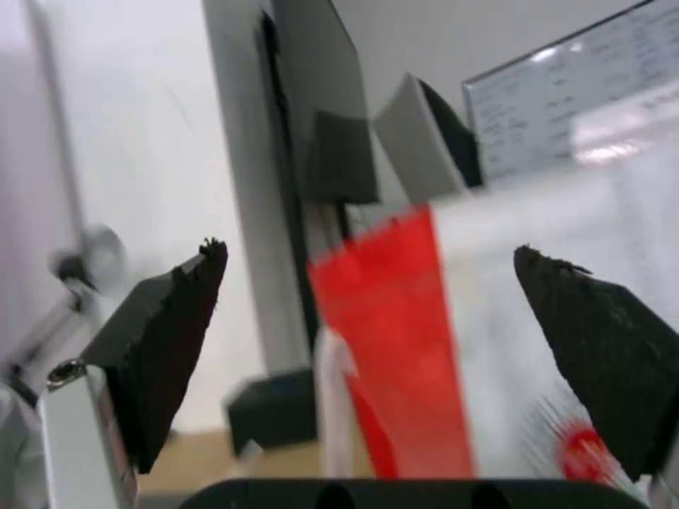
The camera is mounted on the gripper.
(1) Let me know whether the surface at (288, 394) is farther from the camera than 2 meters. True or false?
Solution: False
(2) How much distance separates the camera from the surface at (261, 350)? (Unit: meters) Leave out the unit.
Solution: 0.901
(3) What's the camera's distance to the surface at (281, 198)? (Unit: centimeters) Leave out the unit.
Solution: 109.5
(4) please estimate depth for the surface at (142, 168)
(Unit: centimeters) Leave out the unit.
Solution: 95.4
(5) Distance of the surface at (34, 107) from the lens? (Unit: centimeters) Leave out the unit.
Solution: 100.3
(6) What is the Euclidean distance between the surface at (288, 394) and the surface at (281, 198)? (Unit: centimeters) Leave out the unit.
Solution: 53.6
